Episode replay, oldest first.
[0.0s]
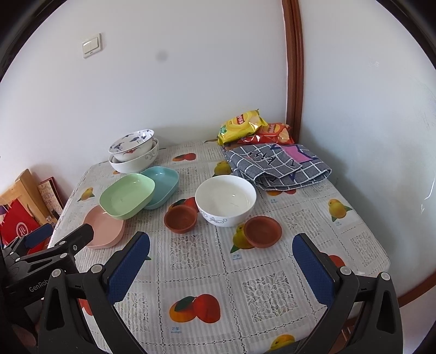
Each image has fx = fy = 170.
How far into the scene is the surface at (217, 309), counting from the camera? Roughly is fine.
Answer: roughly 22 cm
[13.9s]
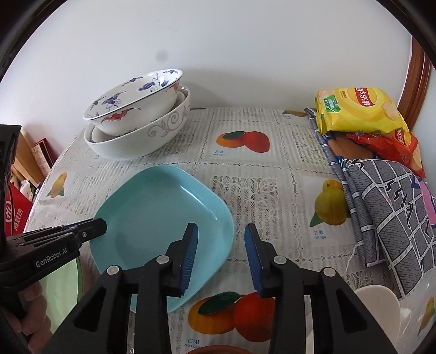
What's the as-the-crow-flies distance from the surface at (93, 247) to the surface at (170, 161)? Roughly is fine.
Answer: roughly 16 cm
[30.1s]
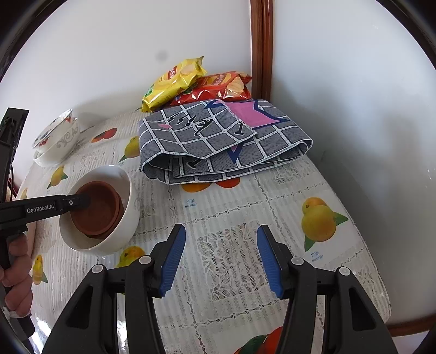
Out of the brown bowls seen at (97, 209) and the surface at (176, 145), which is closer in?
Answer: the brown bowls seen at (97, 209)
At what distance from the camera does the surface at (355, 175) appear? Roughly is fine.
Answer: roughly 29 cm
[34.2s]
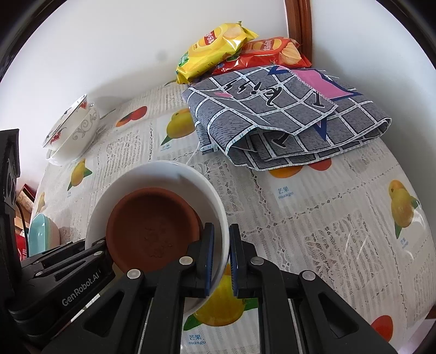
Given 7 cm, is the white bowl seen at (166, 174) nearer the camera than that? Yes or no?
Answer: no
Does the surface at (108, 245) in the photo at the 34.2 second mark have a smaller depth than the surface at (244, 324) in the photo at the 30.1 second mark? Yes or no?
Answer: yes
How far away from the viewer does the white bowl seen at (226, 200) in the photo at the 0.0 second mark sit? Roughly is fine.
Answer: roughly 39 cm
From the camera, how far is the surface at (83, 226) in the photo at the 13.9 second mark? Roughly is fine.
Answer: roughly 12 cm
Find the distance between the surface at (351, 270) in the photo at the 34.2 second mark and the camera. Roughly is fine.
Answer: roughly 11 cm
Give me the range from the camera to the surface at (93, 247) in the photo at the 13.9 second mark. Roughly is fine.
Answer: roughly 13 cm
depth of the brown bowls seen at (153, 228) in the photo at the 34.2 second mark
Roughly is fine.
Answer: roughly 12 cm
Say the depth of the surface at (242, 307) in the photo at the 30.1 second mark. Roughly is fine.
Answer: roughly 14 cm
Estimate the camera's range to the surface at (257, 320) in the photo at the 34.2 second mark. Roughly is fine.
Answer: roughly 11 cm
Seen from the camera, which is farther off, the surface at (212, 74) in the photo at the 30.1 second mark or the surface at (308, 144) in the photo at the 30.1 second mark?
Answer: the surface at (212, 74) in the photo at the 30.1 second mark
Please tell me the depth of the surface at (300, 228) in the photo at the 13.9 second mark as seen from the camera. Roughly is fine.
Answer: roughly 17 cm
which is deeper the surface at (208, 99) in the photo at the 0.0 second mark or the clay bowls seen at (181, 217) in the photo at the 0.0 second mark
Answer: the surface at (208, 99) in the photo at the 0.0 second mark
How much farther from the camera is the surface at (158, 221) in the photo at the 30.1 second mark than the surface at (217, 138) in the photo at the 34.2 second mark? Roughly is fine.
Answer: 6 cm
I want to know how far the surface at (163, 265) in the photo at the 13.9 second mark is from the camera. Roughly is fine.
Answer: roughly 7 cm
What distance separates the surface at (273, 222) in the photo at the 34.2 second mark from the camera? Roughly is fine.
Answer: roughly 15 cm
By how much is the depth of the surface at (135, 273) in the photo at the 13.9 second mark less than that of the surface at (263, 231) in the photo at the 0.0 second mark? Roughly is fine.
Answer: 24 cm
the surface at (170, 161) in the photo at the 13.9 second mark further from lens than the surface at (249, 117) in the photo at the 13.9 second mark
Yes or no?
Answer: no
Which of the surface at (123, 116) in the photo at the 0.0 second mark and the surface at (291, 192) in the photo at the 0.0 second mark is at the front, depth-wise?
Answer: the surface at (291, 192) in the photo at the 0.0 second mark
